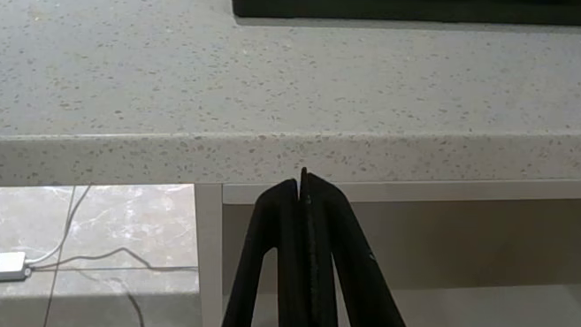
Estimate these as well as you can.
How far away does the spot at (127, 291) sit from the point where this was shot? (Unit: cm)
120.4 centimeters
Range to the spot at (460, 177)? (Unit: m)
0.383 meters
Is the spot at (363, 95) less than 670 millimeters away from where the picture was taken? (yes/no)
Yes
